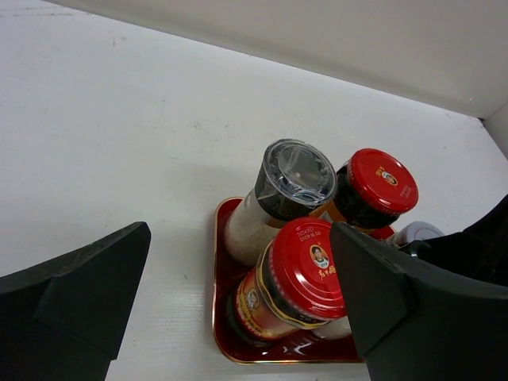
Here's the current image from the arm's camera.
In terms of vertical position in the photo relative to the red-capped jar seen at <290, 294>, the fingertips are further up.
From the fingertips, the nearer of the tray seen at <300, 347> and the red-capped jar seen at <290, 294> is the red-capped jar.
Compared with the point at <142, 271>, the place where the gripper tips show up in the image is higher.
